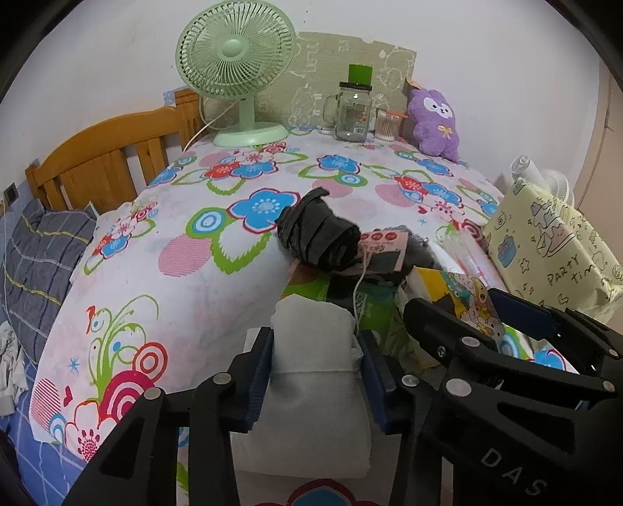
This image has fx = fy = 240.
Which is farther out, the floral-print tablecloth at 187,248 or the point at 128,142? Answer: The point at 128,142
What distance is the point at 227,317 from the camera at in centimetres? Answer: Roughly 16.0 cm
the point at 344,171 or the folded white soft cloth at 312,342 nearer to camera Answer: The folded white soft cloth at 312,342
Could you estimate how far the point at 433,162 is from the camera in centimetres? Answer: Roughly 44.4 cm
